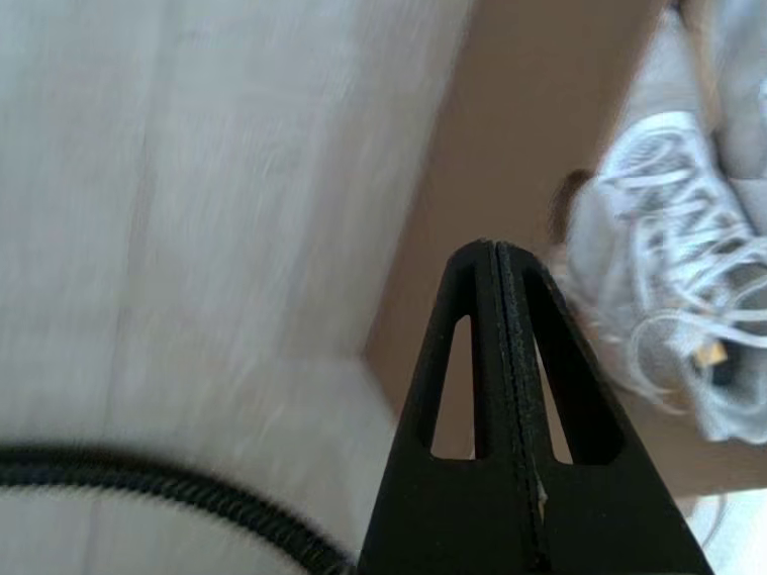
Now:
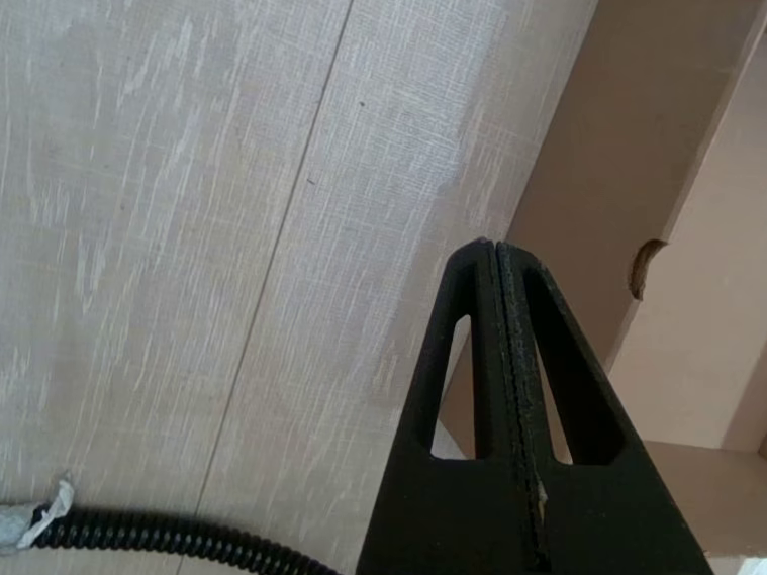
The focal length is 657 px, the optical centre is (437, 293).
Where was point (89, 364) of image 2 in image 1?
out of view
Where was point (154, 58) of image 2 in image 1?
out of view
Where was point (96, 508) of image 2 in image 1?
out of view
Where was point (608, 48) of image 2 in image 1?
out of view
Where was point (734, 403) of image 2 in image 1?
hidden
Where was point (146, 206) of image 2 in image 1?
out of view
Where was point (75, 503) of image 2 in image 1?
out of view
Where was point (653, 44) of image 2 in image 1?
out of view
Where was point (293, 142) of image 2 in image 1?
out of view
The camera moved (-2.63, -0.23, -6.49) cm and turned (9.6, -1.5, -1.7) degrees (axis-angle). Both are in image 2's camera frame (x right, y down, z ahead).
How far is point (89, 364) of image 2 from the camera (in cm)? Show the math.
Match in image 1: out of view, so can't triangulate
Depth by eye ≈ 35.1 cm
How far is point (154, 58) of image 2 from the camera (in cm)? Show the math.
Match in image 1: out of view, so can't triangulate
Depth by eye ≈ 30.6 cm
